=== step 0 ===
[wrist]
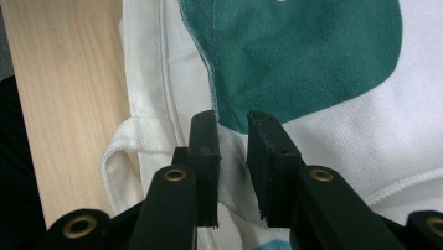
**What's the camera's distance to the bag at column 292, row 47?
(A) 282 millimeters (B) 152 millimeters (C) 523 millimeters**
B

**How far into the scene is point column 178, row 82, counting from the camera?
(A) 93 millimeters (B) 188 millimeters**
B

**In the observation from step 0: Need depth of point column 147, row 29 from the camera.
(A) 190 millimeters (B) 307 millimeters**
A

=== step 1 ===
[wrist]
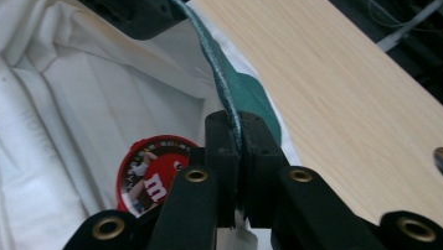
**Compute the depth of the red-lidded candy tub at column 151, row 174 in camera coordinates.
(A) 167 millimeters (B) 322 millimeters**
A

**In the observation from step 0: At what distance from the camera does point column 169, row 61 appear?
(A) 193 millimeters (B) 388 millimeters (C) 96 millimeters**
A

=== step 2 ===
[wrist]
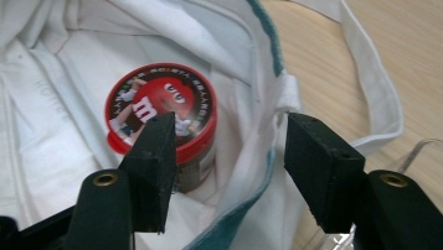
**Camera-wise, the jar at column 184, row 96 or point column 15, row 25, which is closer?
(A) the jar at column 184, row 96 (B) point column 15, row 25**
A

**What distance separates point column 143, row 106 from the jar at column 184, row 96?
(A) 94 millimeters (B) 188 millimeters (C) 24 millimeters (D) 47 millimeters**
C

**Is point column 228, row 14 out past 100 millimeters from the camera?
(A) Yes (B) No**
A

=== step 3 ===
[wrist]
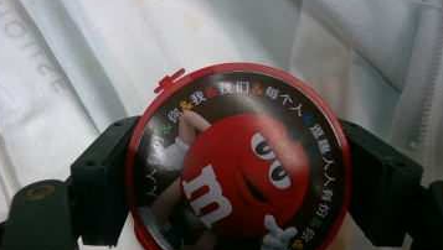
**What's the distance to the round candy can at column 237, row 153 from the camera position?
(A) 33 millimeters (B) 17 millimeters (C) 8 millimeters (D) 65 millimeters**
D

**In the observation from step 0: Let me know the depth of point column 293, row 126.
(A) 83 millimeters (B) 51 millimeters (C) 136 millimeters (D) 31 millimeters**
C

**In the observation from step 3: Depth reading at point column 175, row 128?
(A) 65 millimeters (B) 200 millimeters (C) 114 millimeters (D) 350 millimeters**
A

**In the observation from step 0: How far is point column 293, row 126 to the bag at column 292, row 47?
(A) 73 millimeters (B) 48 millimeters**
B

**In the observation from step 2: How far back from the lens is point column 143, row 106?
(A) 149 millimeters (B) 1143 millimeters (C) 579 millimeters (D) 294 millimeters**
A

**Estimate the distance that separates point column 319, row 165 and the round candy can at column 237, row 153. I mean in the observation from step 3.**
20 millimeters

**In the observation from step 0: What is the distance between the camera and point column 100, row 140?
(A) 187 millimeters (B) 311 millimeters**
A

